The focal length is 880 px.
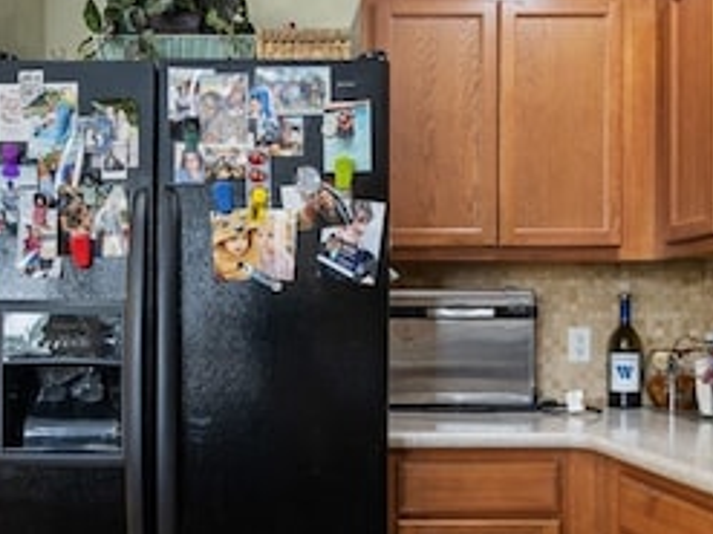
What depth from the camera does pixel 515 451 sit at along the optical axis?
88.4 inches

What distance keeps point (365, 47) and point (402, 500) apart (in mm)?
1323

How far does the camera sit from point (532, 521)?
7.33ft

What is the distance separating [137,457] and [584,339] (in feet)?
5.33

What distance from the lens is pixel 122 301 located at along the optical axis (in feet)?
6.29

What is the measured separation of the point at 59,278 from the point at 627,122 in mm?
1717

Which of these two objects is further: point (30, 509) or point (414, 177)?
point (414, 177)

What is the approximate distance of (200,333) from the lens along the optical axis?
195 cm

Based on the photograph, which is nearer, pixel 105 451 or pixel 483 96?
pixel 105 451

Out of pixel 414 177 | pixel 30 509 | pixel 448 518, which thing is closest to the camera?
pixel 30 509

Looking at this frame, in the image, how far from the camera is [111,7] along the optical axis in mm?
2346

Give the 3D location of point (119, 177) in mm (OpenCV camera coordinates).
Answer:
(-539, -200, 1947)

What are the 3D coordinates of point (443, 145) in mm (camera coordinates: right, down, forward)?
(237, -347, 2649)

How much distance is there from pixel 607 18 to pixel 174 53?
1.29 meters

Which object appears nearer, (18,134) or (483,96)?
(18,134)

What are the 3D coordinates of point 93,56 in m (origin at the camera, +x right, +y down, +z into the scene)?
(-0.71, -0.56, 2.33)

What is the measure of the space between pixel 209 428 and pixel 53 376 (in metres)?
0.39

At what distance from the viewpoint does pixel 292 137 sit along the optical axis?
6.59 ft

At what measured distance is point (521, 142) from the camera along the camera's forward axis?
2.69 m

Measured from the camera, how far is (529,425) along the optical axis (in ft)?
7.87

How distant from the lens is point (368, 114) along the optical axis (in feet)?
6.71

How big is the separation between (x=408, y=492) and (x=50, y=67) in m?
1.33

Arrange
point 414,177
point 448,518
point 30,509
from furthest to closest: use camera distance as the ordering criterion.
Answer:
point 414,177 → point 448,518 → point 30,509
